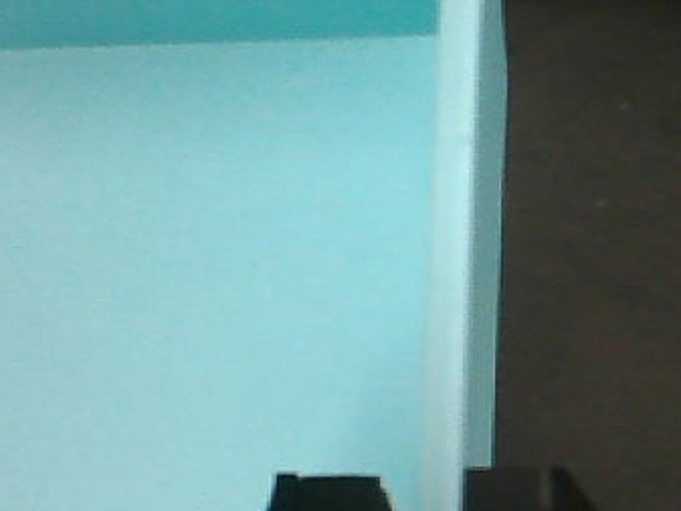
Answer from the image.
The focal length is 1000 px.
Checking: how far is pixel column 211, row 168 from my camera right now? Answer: about 23.0 centimetres
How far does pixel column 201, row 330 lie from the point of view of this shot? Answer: about 22.3 centimetres
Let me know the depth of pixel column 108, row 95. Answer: about 23.9 centimetres
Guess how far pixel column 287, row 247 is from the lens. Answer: about 22.7 centimetres
